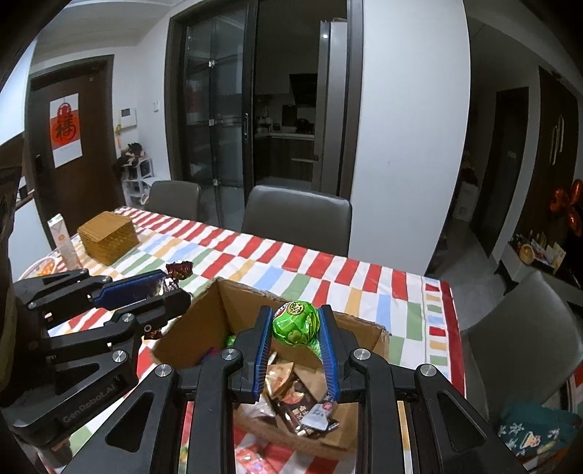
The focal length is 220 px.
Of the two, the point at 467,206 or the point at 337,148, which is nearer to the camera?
the point at 337,148

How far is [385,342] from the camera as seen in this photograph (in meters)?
0.218

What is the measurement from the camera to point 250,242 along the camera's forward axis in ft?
2.127

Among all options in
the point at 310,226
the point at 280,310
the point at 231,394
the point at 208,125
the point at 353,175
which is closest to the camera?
the point at 231,394

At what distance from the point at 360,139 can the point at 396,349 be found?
107.1 cm

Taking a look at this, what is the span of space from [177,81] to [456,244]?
3293mm

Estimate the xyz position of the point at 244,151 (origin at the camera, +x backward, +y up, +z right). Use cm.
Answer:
(-145.8, 70.9, -35.6)

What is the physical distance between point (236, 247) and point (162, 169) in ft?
5.662

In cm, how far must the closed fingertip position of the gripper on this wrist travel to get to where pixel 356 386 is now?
6.8

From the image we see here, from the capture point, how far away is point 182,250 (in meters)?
0.602

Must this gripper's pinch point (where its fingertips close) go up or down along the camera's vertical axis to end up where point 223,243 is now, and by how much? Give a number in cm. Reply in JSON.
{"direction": "up", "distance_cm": 5.9}

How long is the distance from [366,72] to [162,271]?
4.164ft

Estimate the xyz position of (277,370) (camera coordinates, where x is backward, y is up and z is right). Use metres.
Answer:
(-0.275, -0.161, -0.024)

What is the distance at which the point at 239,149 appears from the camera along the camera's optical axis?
1520 mm

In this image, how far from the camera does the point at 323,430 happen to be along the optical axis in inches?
8.78

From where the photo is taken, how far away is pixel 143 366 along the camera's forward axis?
11.78 inches

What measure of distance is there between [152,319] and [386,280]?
1.715ft

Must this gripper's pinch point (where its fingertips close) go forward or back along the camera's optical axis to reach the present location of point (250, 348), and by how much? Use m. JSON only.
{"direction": "back", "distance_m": 0.046}

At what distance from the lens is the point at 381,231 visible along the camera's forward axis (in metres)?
1.301

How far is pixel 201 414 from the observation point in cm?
4.8

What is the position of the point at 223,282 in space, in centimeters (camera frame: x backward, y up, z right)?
(-29.0, -4.2, -9.6)

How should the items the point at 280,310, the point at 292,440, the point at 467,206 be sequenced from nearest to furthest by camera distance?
1. the point at 280,310
2. the point at 292,440
3. the point at 467,206

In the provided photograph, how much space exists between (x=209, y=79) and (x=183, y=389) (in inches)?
75.57

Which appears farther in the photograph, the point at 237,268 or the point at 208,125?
the point at 208,125

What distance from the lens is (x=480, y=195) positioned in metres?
2.309

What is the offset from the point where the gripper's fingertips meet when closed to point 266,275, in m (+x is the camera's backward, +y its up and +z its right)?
(-0.404, -0.020, -0.069)

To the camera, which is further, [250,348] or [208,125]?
[208,125]
